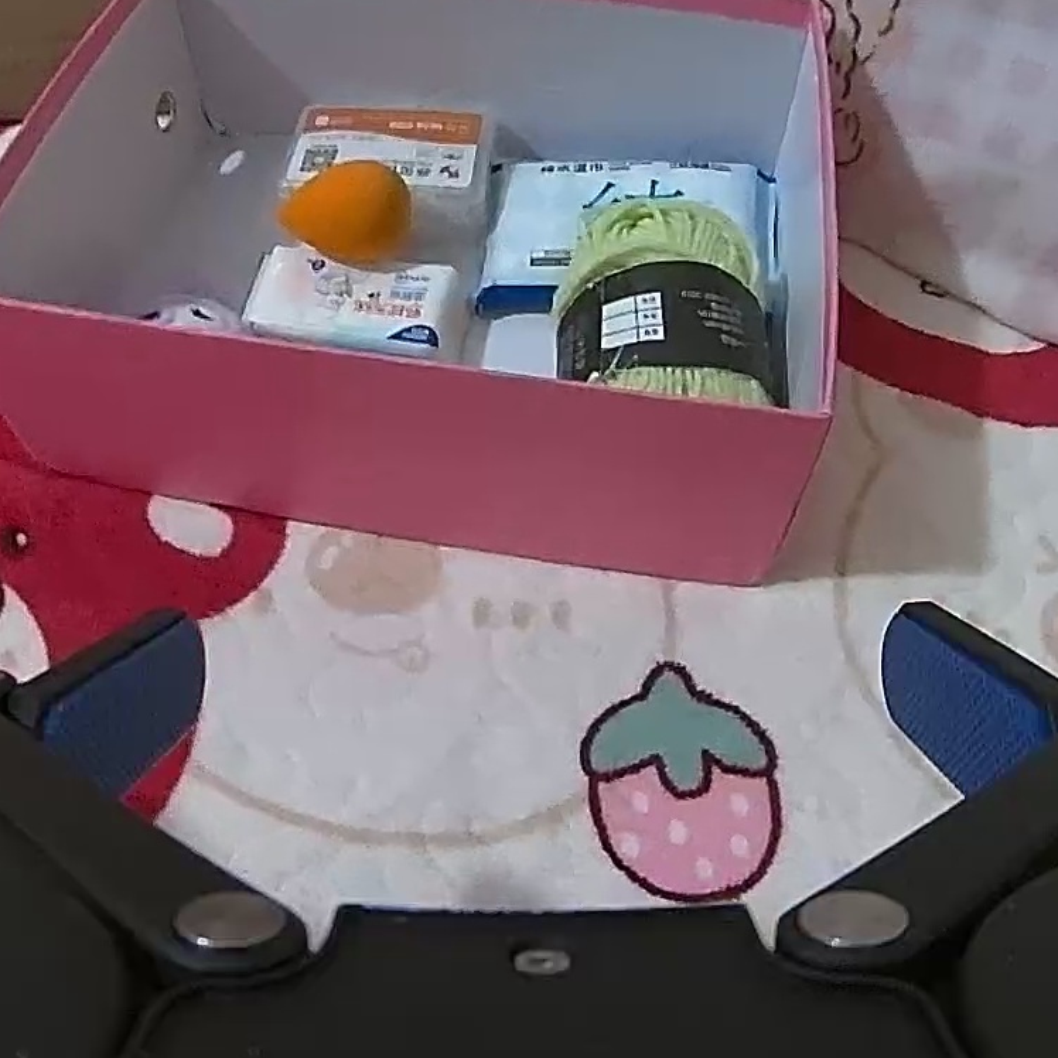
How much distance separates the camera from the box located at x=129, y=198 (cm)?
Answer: about 42.6 cm
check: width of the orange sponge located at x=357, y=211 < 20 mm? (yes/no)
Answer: no
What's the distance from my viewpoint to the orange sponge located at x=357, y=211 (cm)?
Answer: about 39.5 cm
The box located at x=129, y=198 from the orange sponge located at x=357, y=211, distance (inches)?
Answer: about 4.4 in
